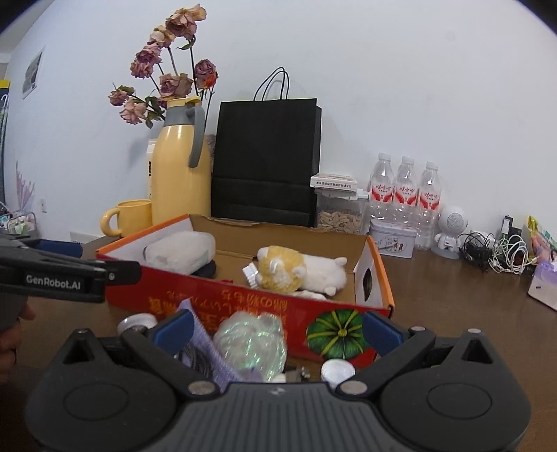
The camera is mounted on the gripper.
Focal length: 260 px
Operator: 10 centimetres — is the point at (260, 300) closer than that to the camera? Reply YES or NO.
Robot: NO
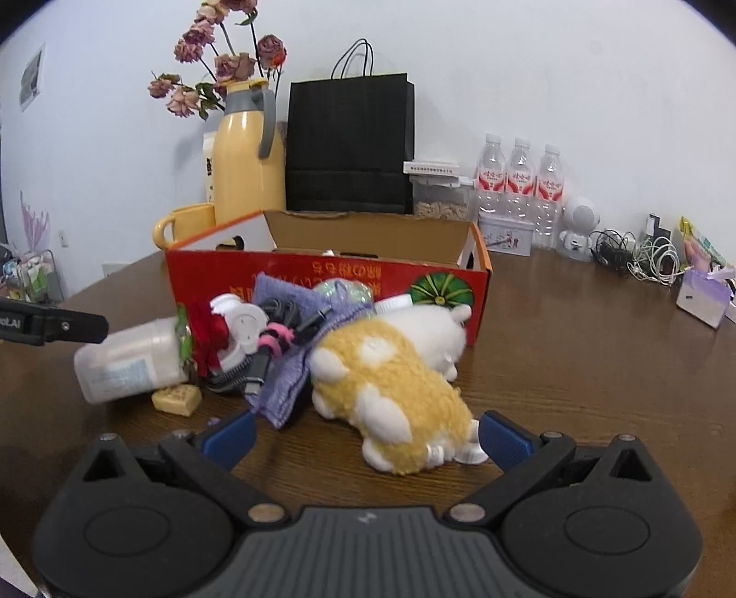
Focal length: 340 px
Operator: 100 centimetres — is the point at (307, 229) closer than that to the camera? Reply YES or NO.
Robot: YES
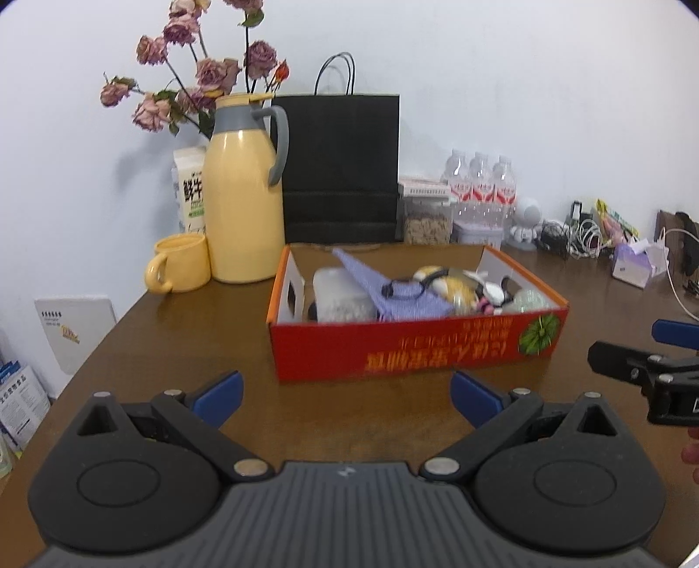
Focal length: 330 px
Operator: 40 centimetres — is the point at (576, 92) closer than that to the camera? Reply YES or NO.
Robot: NO
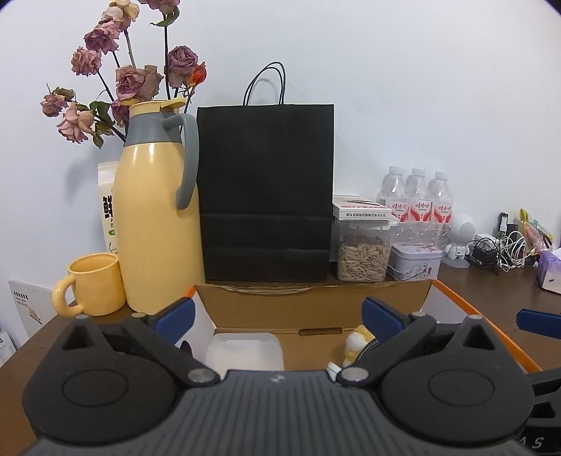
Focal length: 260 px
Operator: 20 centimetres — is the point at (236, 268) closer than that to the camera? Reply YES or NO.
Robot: NO
